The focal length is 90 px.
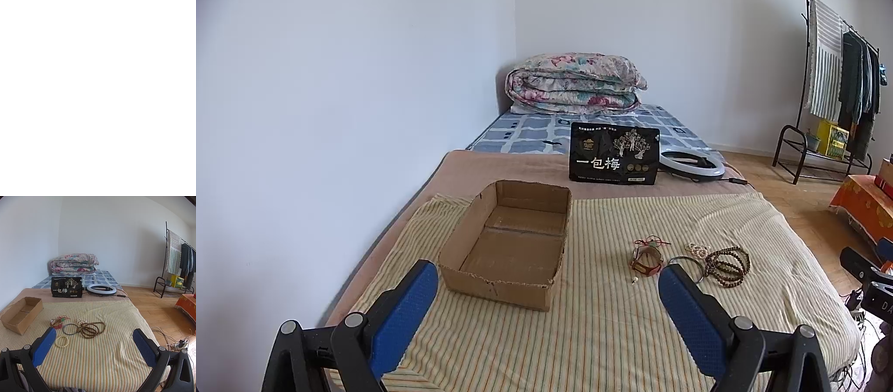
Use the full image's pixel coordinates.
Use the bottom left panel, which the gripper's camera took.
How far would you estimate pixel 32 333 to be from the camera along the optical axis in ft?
1.049

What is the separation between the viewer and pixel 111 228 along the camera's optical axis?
1.520 metres

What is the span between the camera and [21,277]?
0.682m

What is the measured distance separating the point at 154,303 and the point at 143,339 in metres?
1.608

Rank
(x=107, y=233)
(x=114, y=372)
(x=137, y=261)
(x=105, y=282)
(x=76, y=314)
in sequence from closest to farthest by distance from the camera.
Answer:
1. (x=114, y=372)
2. (x=76, y=314)
3. (x=105, y=282)
4. (x=107, y=233)
5. (x=137, y=261)

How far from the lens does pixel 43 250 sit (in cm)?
104.8

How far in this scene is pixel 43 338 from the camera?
0.073 meters

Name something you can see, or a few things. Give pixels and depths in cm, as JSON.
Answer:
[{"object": "jewelry", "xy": [77, 328], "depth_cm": 38.9}]

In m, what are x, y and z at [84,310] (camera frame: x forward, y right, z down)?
(0.520, -0.079, 0.096)

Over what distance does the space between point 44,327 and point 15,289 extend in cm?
58.7

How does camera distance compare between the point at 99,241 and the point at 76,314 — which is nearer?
the point at 76,314

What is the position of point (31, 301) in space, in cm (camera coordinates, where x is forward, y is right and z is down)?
(50.1, -43.8, 4.3)

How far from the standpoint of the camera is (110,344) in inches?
12.82

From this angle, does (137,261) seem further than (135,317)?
Yes

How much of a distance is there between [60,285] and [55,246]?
128.2cm

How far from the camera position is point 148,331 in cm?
39.7

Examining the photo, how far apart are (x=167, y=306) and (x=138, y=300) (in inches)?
23.08

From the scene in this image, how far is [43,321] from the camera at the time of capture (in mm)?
403
